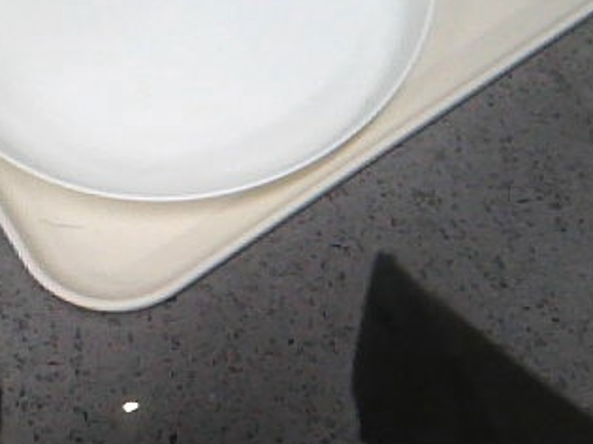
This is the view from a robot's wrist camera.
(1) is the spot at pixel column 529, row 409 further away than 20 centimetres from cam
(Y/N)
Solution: N
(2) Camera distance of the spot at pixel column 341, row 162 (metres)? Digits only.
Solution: 0.302
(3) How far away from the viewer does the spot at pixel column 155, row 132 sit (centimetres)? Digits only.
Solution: 30.4
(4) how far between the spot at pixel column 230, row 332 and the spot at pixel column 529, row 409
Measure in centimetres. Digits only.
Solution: 19.8
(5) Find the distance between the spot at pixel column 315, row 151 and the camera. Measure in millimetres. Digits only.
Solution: 295
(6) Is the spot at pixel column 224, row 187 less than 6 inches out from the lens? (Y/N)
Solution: N
